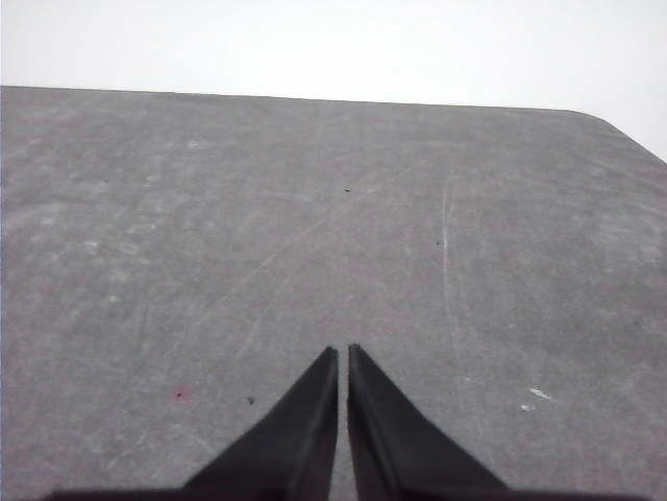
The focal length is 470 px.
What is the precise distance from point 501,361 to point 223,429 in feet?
0.53

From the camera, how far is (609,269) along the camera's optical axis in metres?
0.36

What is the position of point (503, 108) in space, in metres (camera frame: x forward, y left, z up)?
(0.707, -0.241, 0.210)

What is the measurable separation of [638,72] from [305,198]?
536 mm

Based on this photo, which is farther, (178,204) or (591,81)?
(591,81)

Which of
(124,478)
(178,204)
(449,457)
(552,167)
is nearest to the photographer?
(449,457)

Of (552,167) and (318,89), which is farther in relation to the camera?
(318,89)

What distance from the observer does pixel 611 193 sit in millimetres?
479

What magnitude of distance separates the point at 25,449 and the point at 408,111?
1.930 ft

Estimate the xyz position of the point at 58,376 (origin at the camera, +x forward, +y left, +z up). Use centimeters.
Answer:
(25.3, 15.2, -6.8)

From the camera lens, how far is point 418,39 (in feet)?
2.09

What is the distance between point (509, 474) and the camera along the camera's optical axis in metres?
0.22

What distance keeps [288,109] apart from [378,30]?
0.16 meters

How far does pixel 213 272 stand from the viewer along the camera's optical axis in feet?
1.10

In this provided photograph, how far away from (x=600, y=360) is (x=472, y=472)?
256mm

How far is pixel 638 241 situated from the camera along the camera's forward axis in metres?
0.40

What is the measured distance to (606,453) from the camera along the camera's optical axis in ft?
0.76

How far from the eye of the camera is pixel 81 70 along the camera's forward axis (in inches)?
26.05

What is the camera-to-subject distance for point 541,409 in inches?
9.90

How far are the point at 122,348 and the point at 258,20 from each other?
504 mm

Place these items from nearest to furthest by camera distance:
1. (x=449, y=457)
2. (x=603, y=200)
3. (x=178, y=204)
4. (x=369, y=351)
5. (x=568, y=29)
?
1. (x=449, y=457)
2. (x=369, y=351)
3. (x=178, y=204)
4. (x=603, y=200)
5. (x=568, y=29)

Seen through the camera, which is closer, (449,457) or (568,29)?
(449,457)

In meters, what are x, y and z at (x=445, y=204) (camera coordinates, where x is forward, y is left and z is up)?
(0.441, -0.096, 0.042)
